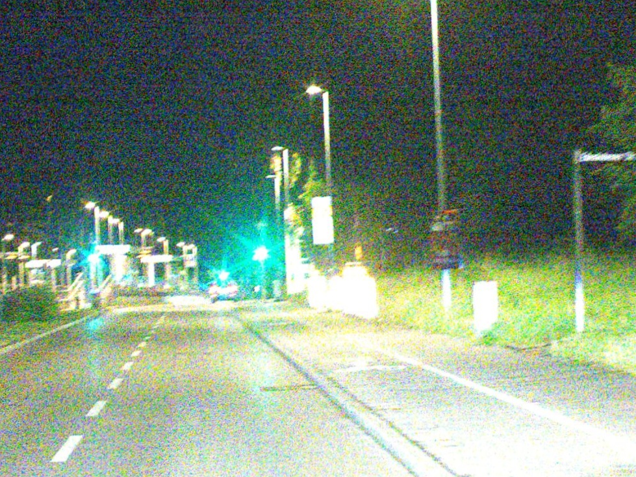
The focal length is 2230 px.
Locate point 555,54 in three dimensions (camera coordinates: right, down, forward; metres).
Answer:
(7.86, -6.04, 73.50)

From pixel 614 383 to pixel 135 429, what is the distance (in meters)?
6.08

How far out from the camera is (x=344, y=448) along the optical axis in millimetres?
19998

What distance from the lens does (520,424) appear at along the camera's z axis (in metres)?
20.4

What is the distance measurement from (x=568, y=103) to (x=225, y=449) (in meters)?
55.0

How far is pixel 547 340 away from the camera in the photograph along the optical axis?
36.6m

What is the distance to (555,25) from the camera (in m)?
73.8

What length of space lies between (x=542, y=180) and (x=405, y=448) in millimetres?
54725

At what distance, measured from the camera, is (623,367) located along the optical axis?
2794 cm

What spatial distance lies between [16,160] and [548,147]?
18.4m

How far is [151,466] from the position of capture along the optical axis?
745 inches

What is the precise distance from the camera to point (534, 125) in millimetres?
77563

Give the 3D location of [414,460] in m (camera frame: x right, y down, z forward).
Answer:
(0.79, 1.80, 18.15)

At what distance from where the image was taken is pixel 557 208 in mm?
74638

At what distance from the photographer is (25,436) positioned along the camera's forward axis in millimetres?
22721

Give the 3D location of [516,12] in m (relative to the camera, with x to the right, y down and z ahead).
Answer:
(6.44, -7.30, 72.55)
